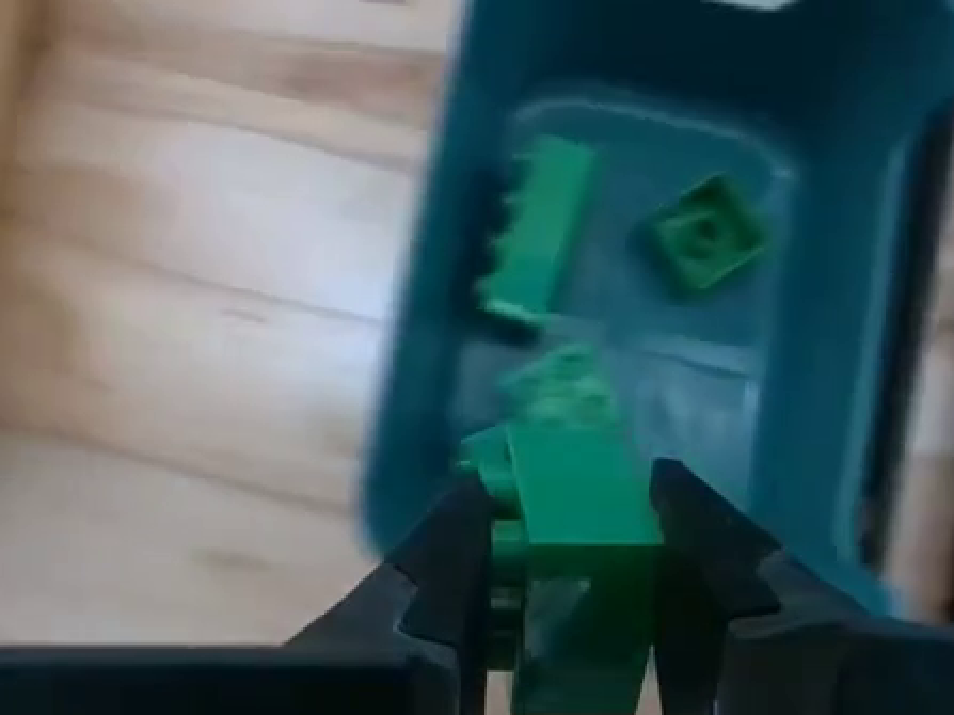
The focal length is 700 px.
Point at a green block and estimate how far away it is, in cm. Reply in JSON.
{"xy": [709, 233], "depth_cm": 25.0}
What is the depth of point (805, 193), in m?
0.26
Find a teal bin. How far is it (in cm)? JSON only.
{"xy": [782, 99], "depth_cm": 24.7}
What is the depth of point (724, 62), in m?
0.24
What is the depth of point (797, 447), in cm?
24.0
